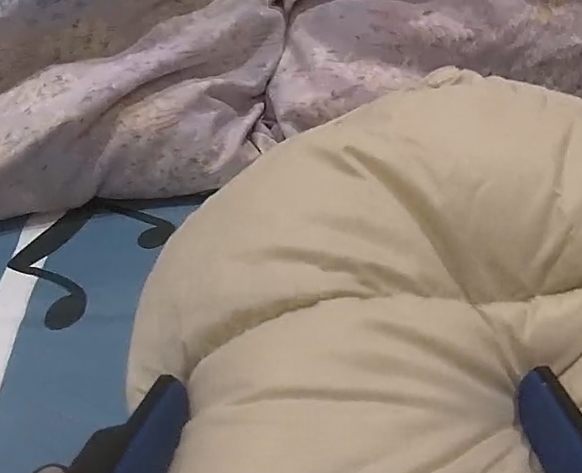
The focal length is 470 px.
Pixel (490, 328) appears at a camera distance of 102 mm.
Of the two, pixel (119, 345) and pixel (465, 197), the farther is pixel (119, 345).
Pixel (83, 34) is at a depth of 246 mm.
Relative to the camera, the cream puffer jacket at (433, 341) sits at a depth of 93 mm.
